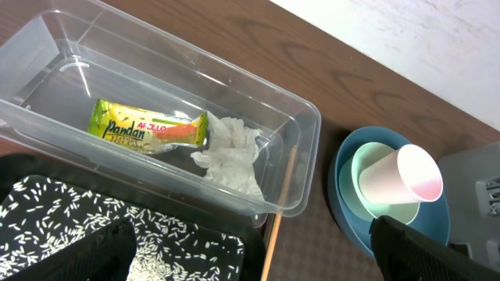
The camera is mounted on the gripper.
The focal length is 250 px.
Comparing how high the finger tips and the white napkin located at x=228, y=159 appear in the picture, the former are lower.
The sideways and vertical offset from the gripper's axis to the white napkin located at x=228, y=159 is 2.7 cm left and 7.6 cm down.
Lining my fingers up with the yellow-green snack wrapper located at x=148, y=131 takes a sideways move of 12.4 cm left.
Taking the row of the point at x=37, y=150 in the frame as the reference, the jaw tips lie below it.
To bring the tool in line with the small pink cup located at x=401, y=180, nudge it right.
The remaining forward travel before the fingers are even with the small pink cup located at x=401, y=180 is 19.4 cm.
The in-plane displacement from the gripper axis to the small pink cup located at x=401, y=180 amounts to 19.0 cm right and 11.3 cm down.
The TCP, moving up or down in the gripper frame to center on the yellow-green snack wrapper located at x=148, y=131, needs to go 5.1 cm down.
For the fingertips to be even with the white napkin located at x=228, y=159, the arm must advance 18.2 cm.
